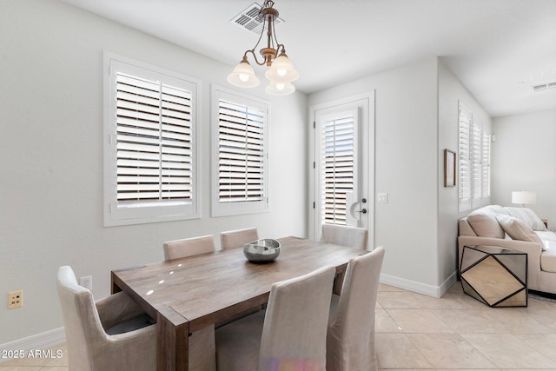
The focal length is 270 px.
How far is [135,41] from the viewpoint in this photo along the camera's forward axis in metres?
2.56

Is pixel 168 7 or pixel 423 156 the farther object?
pixel 423 156

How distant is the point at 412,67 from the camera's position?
3.22m

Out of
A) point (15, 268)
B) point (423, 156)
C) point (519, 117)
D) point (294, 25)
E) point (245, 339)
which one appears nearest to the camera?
point (245, 339)

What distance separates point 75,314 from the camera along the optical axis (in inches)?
41.8

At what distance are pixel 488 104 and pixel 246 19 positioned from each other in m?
4.80

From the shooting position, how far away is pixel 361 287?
150 centimetres

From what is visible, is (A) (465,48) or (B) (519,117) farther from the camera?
(B) (519,117)

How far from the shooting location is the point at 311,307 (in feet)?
4.08

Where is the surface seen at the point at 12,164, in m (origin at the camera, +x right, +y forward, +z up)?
(-1.91, 1.96, 0.15)

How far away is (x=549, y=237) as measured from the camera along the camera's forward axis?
3.94m

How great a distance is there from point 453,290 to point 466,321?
2.69ft

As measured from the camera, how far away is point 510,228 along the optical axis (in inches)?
128

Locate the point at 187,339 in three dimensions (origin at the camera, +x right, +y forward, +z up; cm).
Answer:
(-34, 104, -58)

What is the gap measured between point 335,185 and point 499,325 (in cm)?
226

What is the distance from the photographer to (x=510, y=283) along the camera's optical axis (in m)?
2.75

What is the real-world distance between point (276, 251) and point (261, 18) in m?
1.92

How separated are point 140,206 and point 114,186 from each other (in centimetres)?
29

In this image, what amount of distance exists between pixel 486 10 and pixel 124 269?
333 centimetres

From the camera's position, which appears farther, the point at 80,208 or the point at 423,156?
the point at 423,156

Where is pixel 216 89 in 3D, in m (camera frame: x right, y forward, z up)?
(-0.71, 3.15, 1.10)

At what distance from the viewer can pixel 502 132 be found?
5.74 metres

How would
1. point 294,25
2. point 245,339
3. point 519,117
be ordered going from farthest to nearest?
1. point 519,117
2. point 294,25
3. point 245,339
